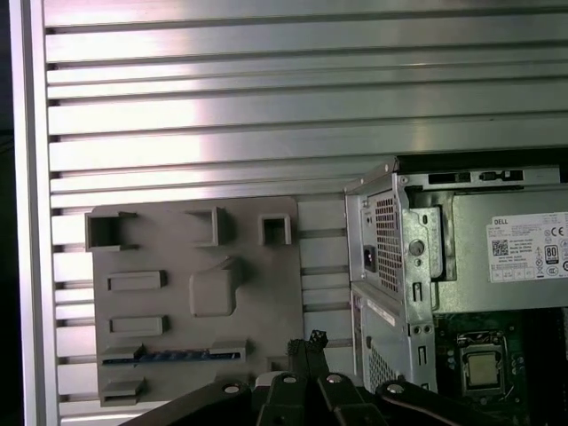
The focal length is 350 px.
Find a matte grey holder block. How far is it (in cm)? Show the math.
Position in the image: (204, 293)
Opposite edges: (216, 266), (216, 316)
Size in pixels = 316 - 266 = 50 px
Actual size ~ 3.3 cm
Distance = focal length * actual size / size in pixels = 350 * 3.3 / 50 = 23.1 cm
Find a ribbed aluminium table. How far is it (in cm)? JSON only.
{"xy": [266, 89], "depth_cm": 38.4}
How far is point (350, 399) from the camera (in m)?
0.099
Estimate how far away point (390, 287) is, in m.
0.284
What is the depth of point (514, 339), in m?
0.364
